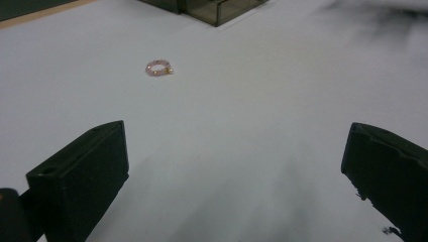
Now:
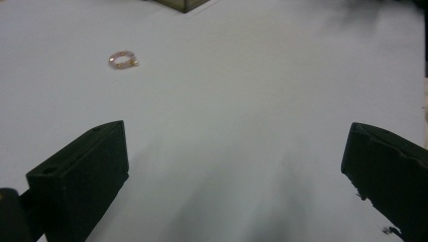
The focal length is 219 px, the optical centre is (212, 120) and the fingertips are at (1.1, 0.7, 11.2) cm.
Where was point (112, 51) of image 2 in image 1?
[149, 59]
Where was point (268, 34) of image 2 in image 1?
[297, 48]
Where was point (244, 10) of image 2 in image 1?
[274, 25]
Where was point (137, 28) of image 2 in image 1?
[172, 39]
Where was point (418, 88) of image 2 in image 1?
out of view
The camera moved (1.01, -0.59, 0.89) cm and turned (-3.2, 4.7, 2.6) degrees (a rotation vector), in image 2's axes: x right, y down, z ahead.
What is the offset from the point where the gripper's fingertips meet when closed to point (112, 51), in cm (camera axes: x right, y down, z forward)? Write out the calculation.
Same point in image 1: (149, 59)
Lens distortion: small
With the camera's turn undone = (149, 59) rotated by (3.2, -4.7, -2.6) degrees = (125, 47)
Shift in x = 125 - 112 = 13 px
Pixels from centre = 125 - 212 = -87 px
Depth = (focal length × move right - pixels from centre × move ahead) / shift = (219 × 1.01 - (-87) × 0.89) / 13 = (221.19 - (-77.43)) / 13 = 298.62 / 13 = 23.0 cm
Right of the camera ≈ -10.6 cm
Down from the camera ≈ -7.3 cm
From the fingertips = (right, down, depth) - fingertips = (-10.6, -7.3, 23.0) - (1.1, 0.7, 11.2) = (-11.7, -8.0, 11.8) cm
Between the fingers? no
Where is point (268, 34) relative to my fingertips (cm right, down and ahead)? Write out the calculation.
Same point in image 1: (297, 48)
Lens distortion: small
With the camera's turn undone = (297, 48) rotated by (3.2, -4.7, -2.6) degrees = (275, 33)
Shift in x = 275 - 268 = 7 px, too small to triangulate
Estimated depth ≈ 25.7 cm
Right of the camera = (x - centre x) × depth / focal length = (268 - 212) × 25.7 / 219 = 6.6 cm
Down from the camera = (y - centre y) × depth / focal length = (34 - 120) × 25.7 / 219 = -10.1 cm
From the fingertips = (right, down, depth) - fingertips = (6.6, -10.1, 25.7) - (1.1, 0.7, 11.2) = (5.5, -10.8, 14.5) cm
Between the fingers? no
